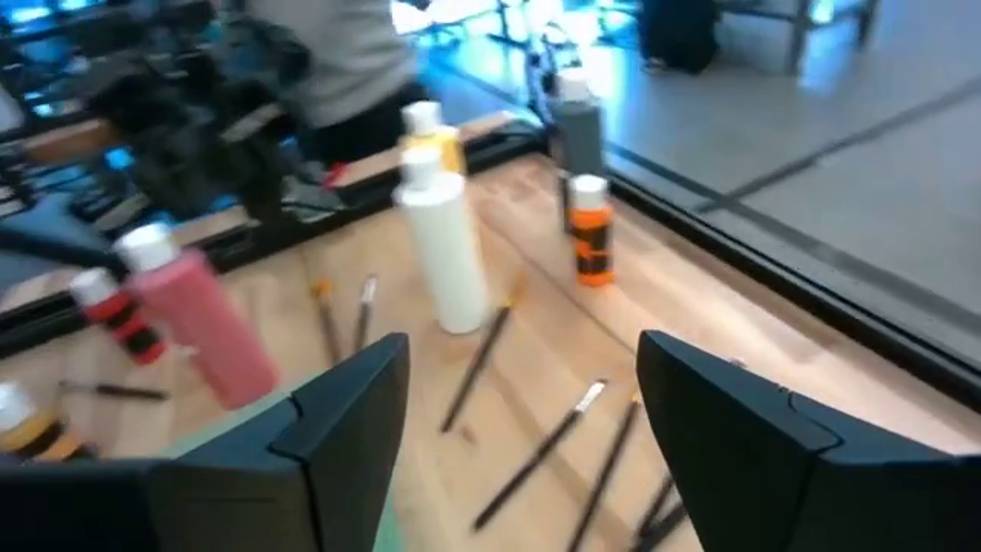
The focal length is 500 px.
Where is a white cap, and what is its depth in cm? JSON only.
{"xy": [147, 250], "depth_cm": 34.0}
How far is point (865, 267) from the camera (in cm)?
156.9
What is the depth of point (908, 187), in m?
1.839
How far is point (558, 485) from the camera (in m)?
0.316
